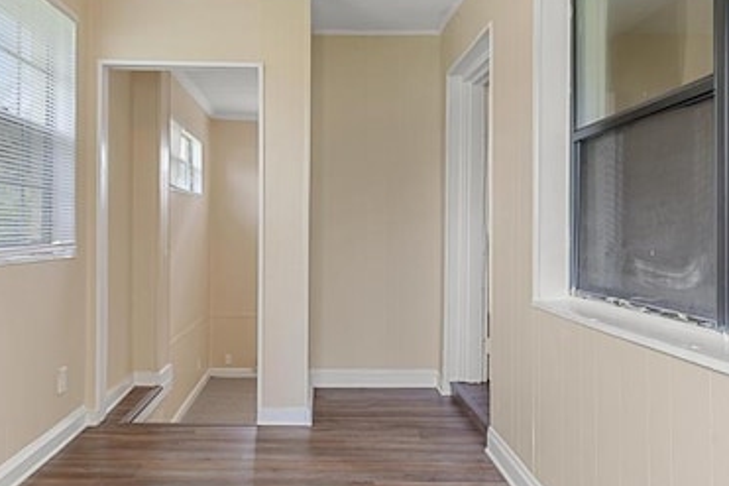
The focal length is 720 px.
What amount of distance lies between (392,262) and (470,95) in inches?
49.3

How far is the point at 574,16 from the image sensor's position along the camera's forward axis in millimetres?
2772

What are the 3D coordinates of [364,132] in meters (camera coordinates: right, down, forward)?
(0.00, -0.76, 5.02)

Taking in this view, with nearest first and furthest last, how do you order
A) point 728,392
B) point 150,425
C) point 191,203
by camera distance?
point 728,392
point 150,425
point 191,203

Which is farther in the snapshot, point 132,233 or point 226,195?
point 226,195

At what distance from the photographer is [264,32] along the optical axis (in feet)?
13.5

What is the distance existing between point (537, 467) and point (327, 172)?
281 centimetres

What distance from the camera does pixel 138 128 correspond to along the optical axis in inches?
196

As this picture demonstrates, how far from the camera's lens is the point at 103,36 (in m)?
4.11

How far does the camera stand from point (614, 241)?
2.40 metres

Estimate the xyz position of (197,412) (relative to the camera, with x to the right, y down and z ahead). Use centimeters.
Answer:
(-146, 148, 628)

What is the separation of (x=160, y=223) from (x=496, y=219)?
2634mm

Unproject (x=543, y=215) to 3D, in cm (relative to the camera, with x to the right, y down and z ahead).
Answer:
(69, -11, 277)

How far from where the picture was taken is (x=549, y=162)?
277 centimetres

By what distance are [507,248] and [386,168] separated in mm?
1890

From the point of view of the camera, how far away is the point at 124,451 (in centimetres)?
357

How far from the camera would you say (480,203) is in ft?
15.5

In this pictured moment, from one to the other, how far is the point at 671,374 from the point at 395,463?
1945mm

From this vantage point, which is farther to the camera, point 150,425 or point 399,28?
point 399,28

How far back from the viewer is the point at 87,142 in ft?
13.2

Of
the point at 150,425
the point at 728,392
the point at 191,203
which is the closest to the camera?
the point at 728,392

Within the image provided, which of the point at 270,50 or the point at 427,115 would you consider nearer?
the point at 270,50

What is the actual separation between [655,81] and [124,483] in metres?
2.63
